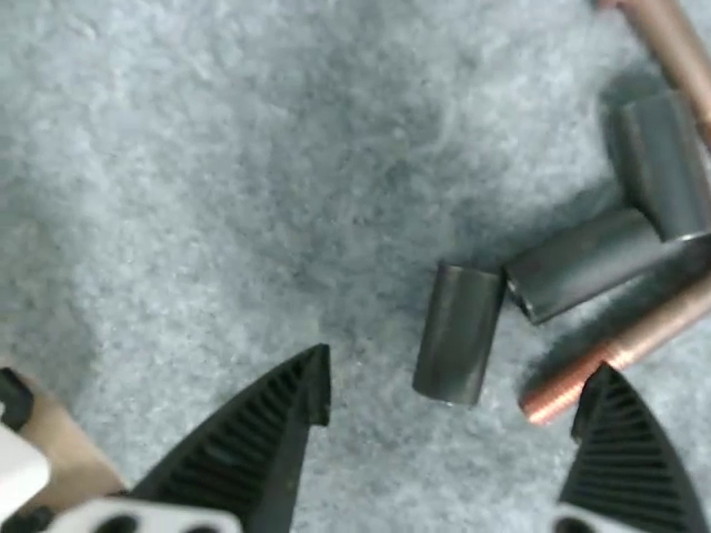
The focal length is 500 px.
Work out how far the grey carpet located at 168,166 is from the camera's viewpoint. 5.7 in.
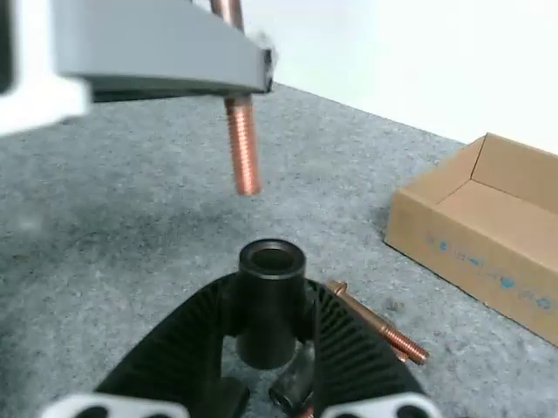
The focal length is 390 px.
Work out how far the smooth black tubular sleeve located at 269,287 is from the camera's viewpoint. 4.1 in.
